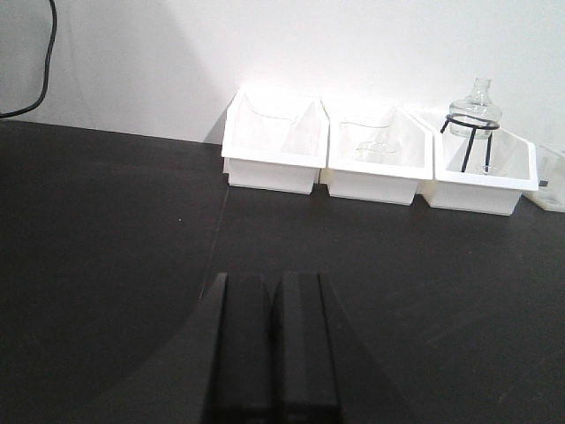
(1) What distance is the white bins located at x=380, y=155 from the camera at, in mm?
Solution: 742 millimeters
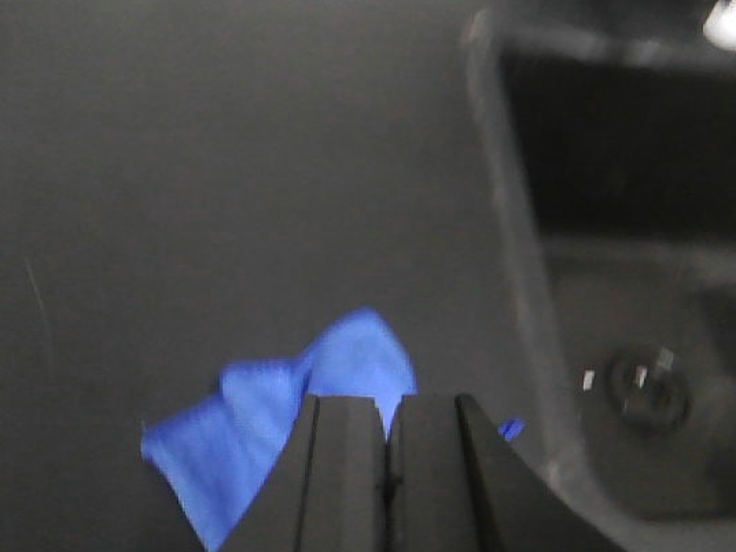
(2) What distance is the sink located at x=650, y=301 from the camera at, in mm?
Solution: 813 millimeters
